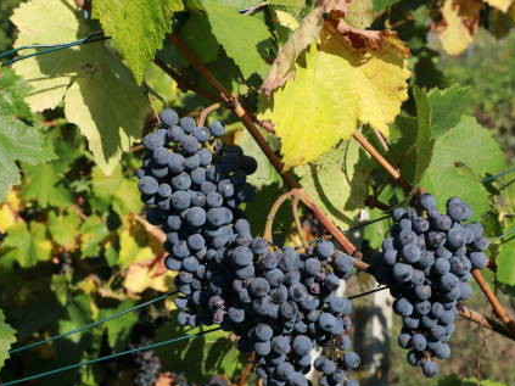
Of the spot at 367,155 and the grape located at 244,266, which one is farther from the camera?
Answer: The spot at 367,155.
Now find how far the vine leaf located at 339,91 is from the grape located at 244,266. Report lengths in meters.
Answer: Roughly 0.147 metres.
depth from camera for the spot at 375,84
Report lengths in meters.
Answer: Roughly 0.746 metres.
depth from camera for the vine stem located at 326,221
Report lengths in meters.
Answer: Roughly 0.768 metres.
If I'm looking through this camera, how far away is the vine leaf located at 339,91, in meters?
Answer: Roughly 0.729 metres.
